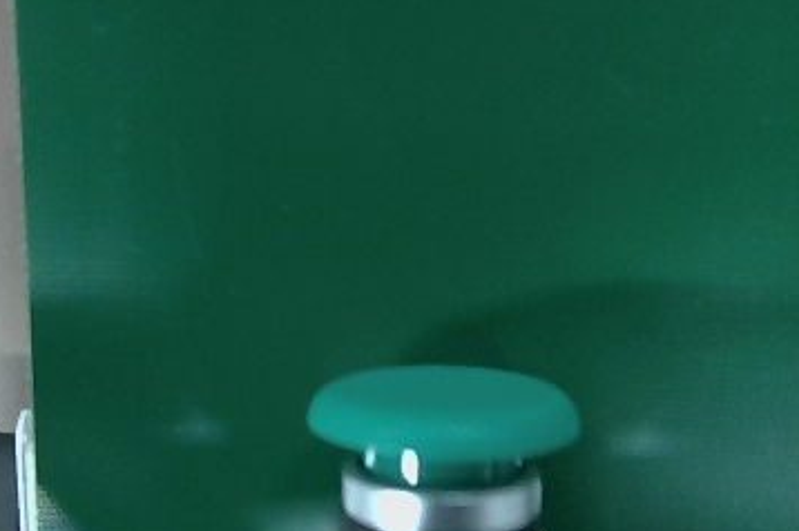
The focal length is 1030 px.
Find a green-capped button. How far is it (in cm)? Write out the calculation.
Pixel: (443, 427)
Edges: (309, 426), (579, 426)
Size in the image = 579 − 309 = 270 px
Actual size ≈ 4.3 cm
Distance = focal length × actual size ÷ size in the image = 1030 × 4.3 ÷ 270 = 16.4 cm
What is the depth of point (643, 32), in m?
0.151
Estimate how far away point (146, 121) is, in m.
0.162
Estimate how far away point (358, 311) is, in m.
0.165
